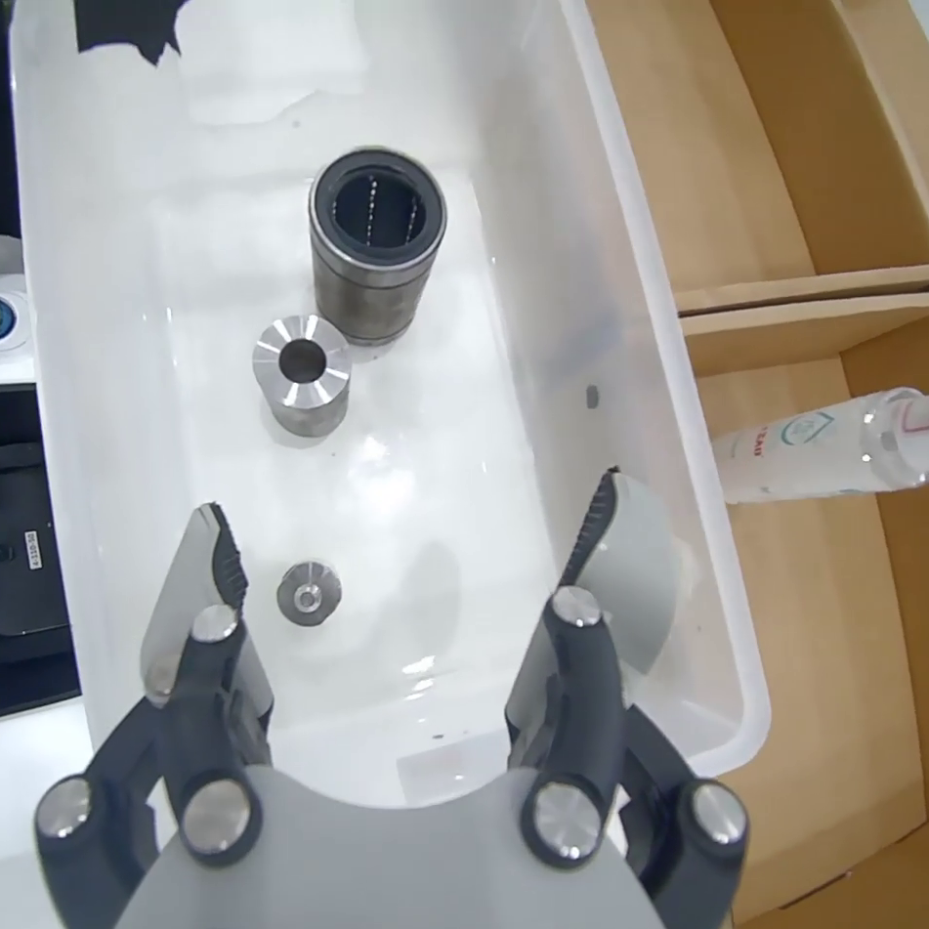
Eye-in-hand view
Input: The small metal disc @ 307,590 or the dark cylindrical bearing @ 379,255: which is more compact in the real world?
a. the dark cylindrical bearing
b. the small metal disc
Output: b
Input: With the small metal disc @ 307,590 as reference, pick right or left: where is the white spray bottle @ 860,441 in the image?
a. right
b. left
Output: a
Input: Relative to the white spray bottle @ 860,441, tell me if the shiny metal bushing @ 302,373 is right or left in the image.
a. right
b. left
Output: b
Input: To bring the dark cylindrical bearing @ 379,255 to the white spray bottle @ 860,441, is the motion to the right or to the left in the image?
a. right
b. left
Output: a
Input: What vertical direction in the picture is the dark cylindrical bearing @ 379,255 from the small metal disc @ 307,590, up or down?
a. down
b. up
Output: b
Input: To drag the white spray bottle @ 860,441 across to the small metal disc @ 307,590, does it go up or down in the image?
a. up
b. down
Output: b
